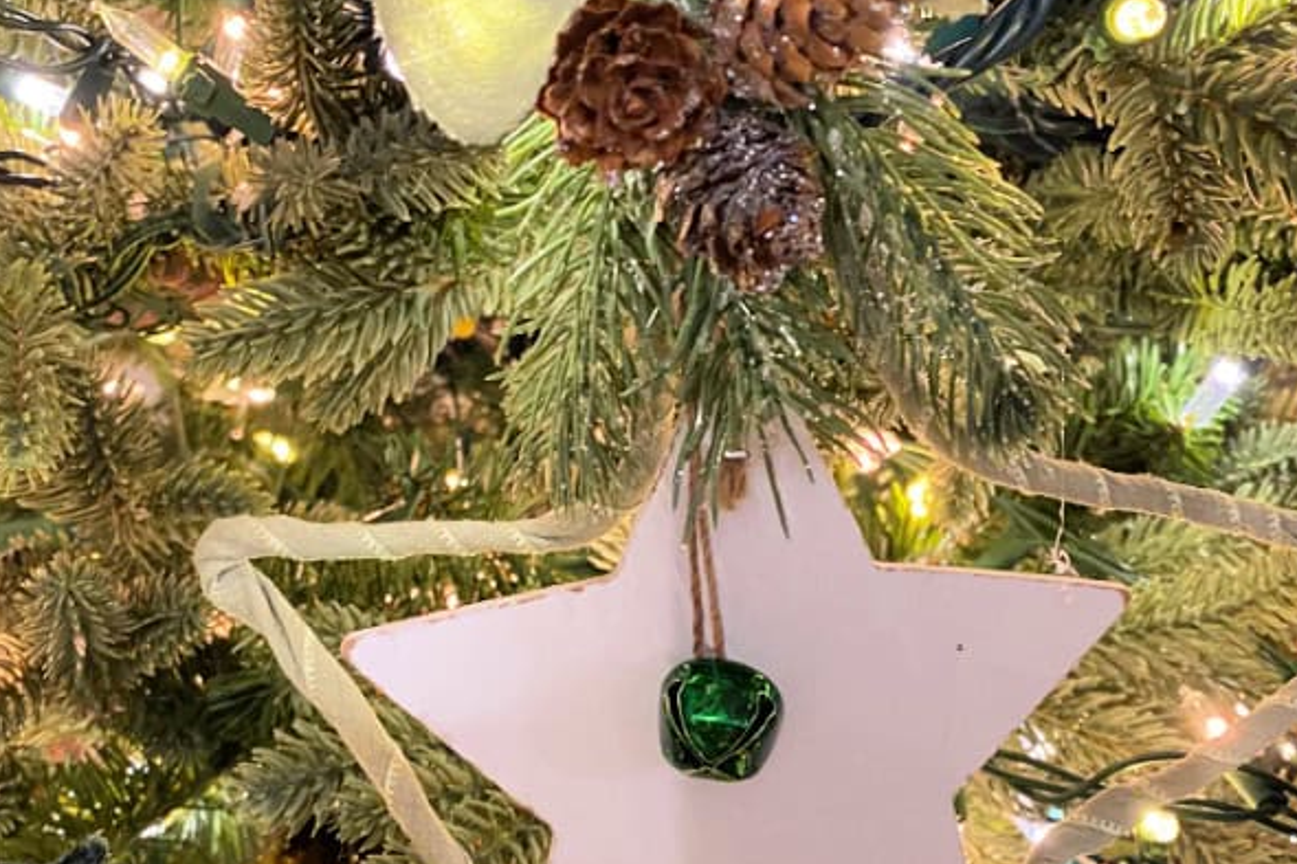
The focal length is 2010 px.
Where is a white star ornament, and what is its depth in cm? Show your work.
Position in the image: (774, 829)
Edges: (524, 803), (1117, 612)
Span in the image = sqrt((1117 - 524)**2 + (803 - 612)**2) = 623 px
Real span ~ 14.1 cm
Depth = focal length * real span / span in the image = 2010 * 14.1 / 623 = 45.5 cm
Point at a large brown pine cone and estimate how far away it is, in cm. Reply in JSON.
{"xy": [807, 12], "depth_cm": 34.1}
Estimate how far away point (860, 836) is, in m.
0.457
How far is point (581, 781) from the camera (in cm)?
45.4
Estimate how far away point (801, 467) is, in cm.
44.3
